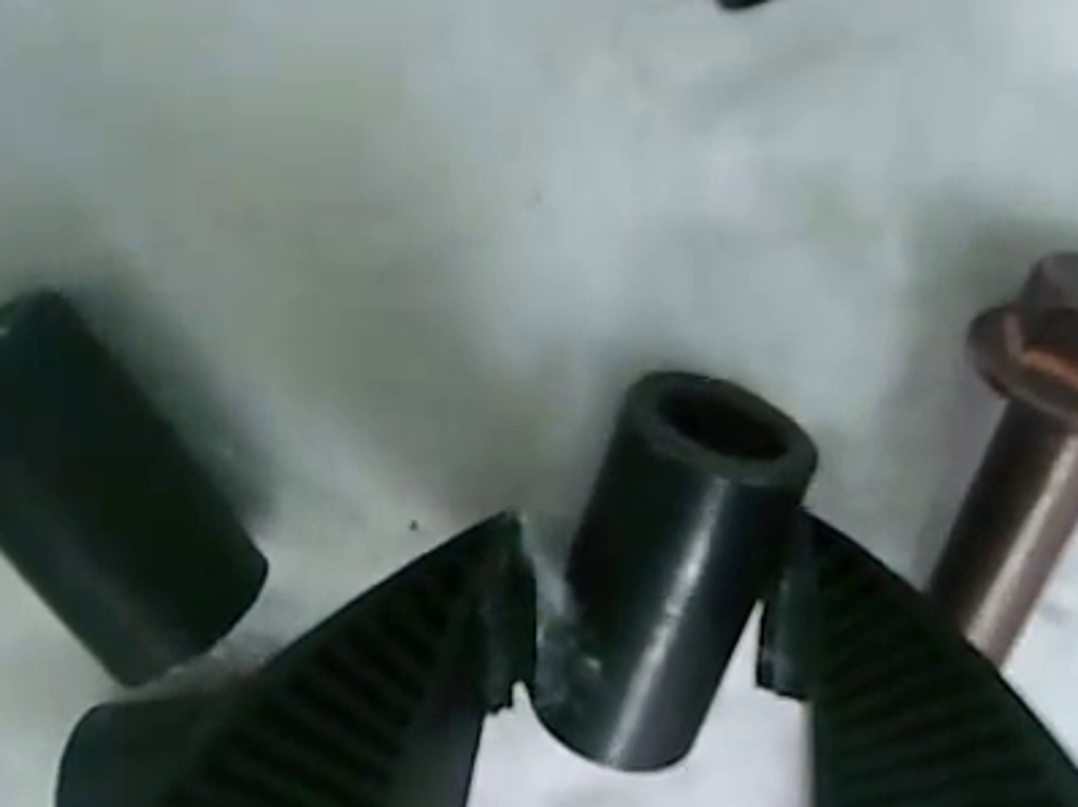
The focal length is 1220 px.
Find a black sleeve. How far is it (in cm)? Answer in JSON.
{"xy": [683, 542], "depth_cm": 11.6}
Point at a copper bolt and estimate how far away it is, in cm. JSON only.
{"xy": [1068, 410], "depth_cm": 11.1}
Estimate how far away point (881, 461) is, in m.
0.127
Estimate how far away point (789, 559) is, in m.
0.121
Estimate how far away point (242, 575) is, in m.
0.125
